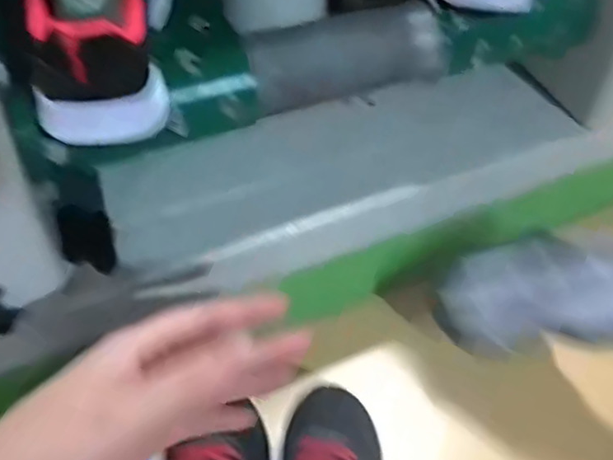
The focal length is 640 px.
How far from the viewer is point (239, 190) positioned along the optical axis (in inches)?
20.17

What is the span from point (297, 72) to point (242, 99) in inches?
1.57

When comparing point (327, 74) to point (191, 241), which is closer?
point (327, 74)

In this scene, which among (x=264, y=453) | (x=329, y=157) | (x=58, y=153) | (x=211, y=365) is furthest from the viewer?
(x=329, y=157)

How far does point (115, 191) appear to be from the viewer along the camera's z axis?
46.7 cm

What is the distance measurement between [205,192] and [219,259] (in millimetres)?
71

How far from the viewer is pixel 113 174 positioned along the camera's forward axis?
0.465 meters

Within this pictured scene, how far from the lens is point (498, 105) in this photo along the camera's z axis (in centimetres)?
52.0

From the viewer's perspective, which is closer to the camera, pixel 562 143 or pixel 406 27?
pixel 406 27

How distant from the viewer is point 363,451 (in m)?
0.471

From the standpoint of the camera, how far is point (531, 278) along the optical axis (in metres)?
0.441

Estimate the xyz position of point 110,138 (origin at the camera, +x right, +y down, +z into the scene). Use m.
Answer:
(-0.105, -0.050, 0.355)

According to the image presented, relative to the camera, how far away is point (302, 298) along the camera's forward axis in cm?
52.1

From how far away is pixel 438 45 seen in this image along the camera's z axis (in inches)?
17.62

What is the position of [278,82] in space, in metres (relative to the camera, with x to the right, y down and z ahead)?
(-0.018, -0.096, 0.414)

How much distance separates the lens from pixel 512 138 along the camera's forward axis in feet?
1.713

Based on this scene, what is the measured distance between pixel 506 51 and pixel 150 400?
1.188ft

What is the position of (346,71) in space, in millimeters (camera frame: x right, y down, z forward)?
(27, -108, 430)

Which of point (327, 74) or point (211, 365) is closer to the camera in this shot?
point (211, 365)

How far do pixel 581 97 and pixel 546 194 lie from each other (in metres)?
0.099

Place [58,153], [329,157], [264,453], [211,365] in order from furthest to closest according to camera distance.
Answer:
1. [329,157]
2. [264,453]
3. [58,153]
4. [211,365]

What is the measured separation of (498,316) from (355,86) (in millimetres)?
201

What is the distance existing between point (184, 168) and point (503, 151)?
10.19 inches
